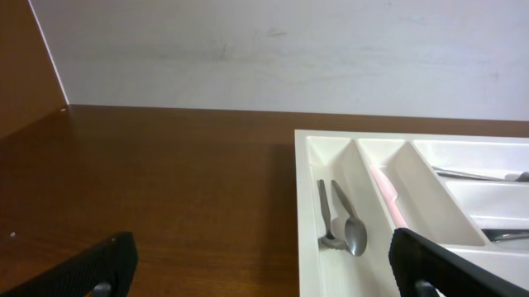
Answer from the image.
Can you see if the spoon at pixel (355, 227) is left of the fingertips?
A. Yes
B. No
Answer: B. No
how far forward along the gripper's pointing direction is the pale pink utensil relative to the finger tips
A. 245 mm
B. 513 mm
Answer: A. 245 mm
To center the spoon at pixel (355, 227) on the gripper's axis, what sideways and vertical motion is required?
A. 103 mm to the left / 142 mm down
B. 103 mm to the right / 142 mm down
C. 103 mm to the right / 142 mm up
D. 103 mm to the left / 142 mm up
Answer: B. 103 mm to the right / 142 mm down
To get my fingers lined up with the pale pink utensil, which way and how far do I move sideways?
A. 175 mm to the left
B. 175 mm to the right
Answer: B. 175 mm to the right
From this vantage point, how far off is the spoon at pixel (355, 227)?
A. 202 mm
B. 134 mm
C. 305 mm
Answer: C. 305 mm
